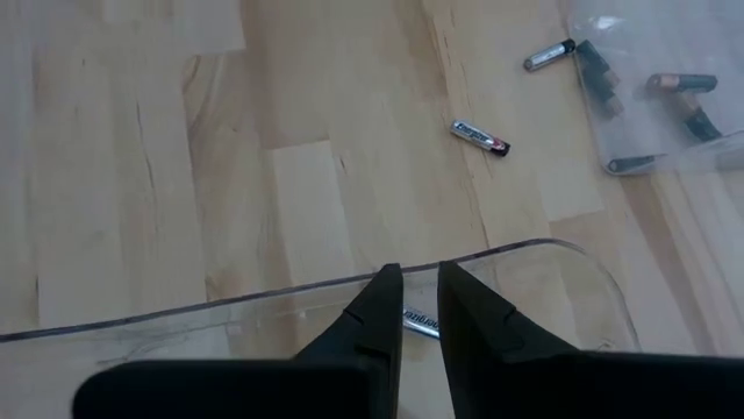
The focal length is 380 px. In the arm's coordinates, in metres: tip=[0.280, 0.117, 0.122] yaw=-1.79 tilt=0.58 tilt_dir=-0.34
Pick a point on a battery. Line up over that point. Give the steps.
Battery: at (463, 129)
Spot straight below the gripper: (377, 286)
Error right in the picture ≈ 0.061 m
Error up in the picture ≈ 0.108 m
Picture right, in the arm's axes = (cos(yaw), sin(yaw)) = (cos(-1.79), sin(-1.79)) = (-0.217, -0.976)
Picture up, in the arm's axes = (-sin(yaw), cos(yaw)) = (0.976, -0.217)
Move = error right × picture right + error up × picture up = 0.061 × (-0.217, -0.976) + 0.108 × (0.976, -0.217) = (0.092, -0.083) m
New position = tip + move = (0.280, 0.117) + (0.092, -0.083) = (0.372, 0.034) m
Distance to move = √(0.092² + (-0.083)²) = 0.124 m
Already lined up (within 0.02 m)? 0.124 ≥ 0.02, so no
